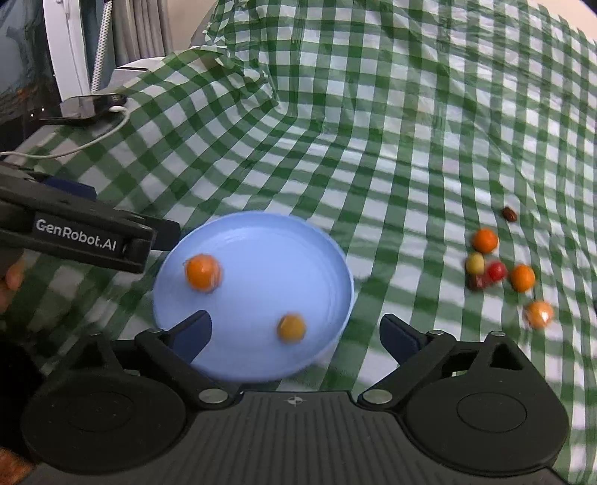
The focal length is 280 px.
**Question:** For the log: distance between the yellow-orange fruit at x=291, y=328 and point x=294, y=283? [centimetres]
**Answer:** ~6.1 centimetres

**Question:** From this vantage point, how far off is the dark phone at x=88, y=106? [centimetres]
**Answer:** ~26.3 centimetres

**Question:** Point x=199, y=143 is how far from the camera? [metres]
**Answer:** ~0.402 metres

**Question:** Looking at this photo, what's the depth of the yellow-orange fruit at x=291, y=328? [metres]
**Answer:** ~0.238 metres

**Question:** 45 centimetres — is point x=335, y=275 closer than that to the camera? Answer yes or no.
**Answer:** yes

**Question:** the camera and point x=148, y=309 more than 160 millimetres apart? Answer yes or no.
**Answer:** yes

